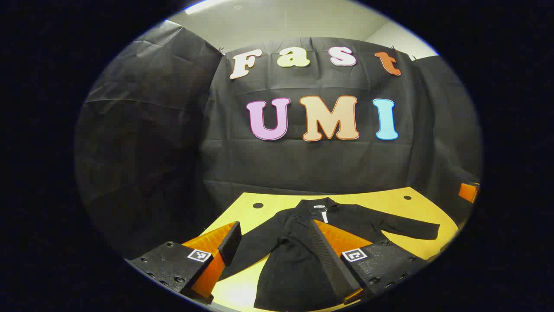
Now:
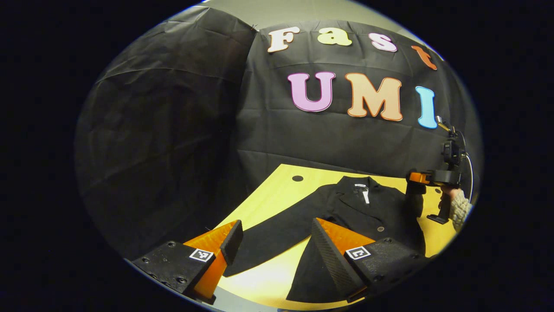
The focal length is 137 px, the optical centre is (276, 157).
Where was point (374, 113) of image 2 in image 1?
[329, 135]
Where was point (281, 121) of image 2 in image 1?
[240, 150]
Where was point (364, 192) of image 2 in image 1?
[323, 212]
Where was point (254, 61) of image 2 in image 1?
[217, 88]
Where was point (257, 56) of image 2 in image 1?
[220, 83]
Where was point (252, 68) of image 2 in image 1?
[215, 97]
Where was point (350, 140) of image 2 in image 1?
[308, 163]
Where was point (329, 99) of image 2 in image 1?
[284, 126]
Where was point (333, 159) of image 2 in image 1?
[293, 184]
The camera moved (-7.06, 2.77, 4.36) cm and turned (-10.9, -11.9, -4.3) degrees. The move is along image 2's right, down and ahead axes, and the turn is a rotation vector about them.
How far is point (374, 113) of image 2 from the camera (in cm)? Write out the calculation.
In image 1: (329, 135)
Lens distortion: too large to triangulate
Depth ≈ 58.5 cm
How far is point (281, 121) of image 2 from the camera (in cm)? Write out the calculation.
In image 1: (240, 150)
Lens distortion: too large to triangulate
Depth ≈ 86.9 cm
